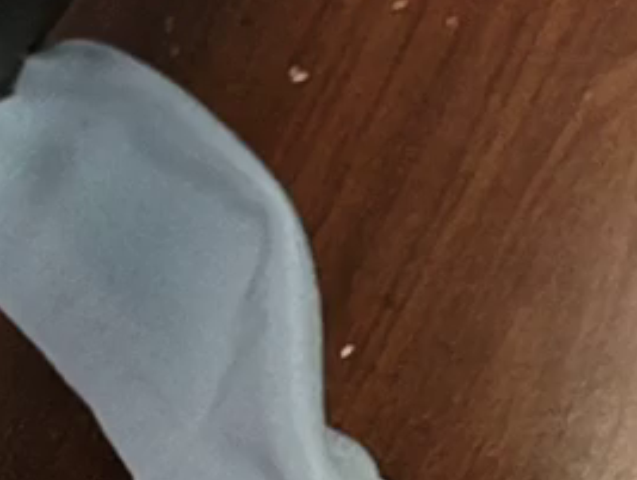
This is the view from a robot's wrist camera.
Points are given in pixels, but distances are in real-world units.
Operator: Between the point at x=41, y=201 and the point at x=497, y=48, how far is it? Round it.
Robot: Approximately 4 inches.
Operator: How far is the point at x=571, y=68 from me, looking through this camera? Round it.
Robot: Close to 6 inches.
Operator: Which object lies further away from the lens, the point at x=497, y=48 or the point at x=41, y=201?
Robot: I'd go with the point at x=497, y=48.
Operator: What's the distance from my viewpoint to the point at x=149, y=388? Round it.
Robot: The camera is 5 inches from the point at x=149, y=388.
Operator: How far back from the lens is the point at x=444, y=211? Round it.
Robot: Estimated at 6 inches.
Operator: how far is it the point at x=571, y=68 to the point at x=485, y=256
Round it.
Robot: roughly 2 inches
